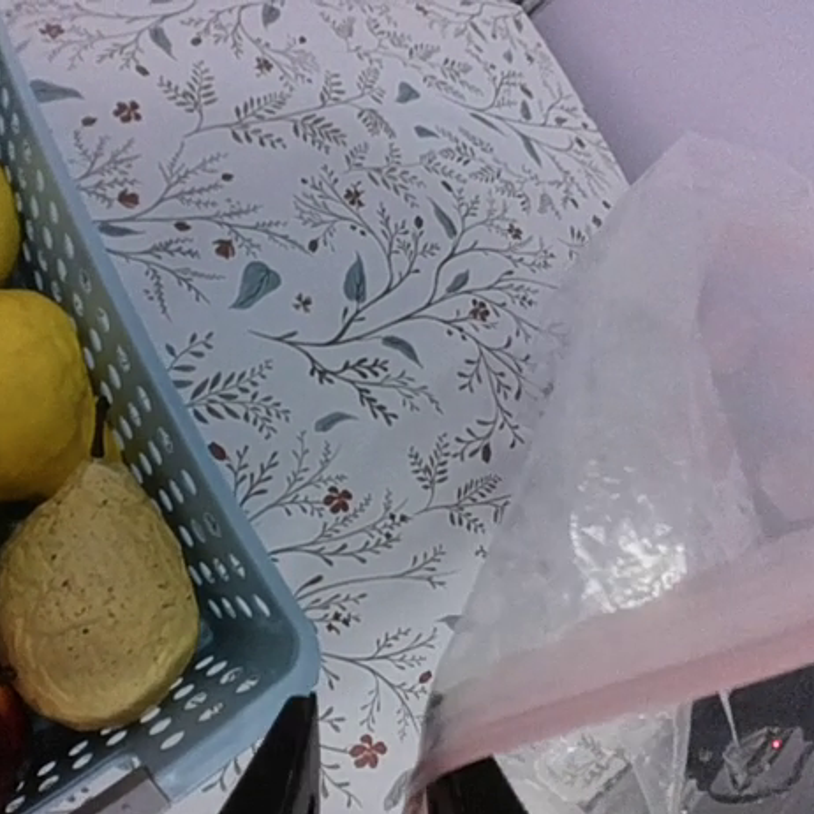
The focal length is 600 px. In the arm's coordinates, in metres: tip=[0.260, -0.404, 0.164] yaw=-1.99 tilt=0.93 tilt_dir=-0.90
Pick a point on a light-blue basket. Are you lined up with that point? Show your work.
Light-blue basket: pixel (258, 656)
Where the gripper would land if lowered vertically: (196, 667)
Gap right in the image ~ 0.018 m
Gap up in the image ~ 0.005 m
Image right, in the arm's axes = (cos(yaw), sin(yaw)) = (cos(-1.99), sin(-1.99)) = (-0.407, -0.913)
Image up, in the arm's axes = (-sin(yaw), cos(yaw)) = (0.913, -0.407)
Move = gap right * image right + gap up * image up = 0.018 * (-0.407, -0.913) + 0.005 * (0.913, -0.407) = (-0.003, -0.018) m
Target = tip + move = (0.260, -0.404) + (-0.003, -0.018) = (0.257, -0.422) m
Length of the move = sqrt((-0.003)**2 + (-0.018)**2) = 0.018 m
Lined up (within 0.02 m)? 0.018 < 0.02, so yes
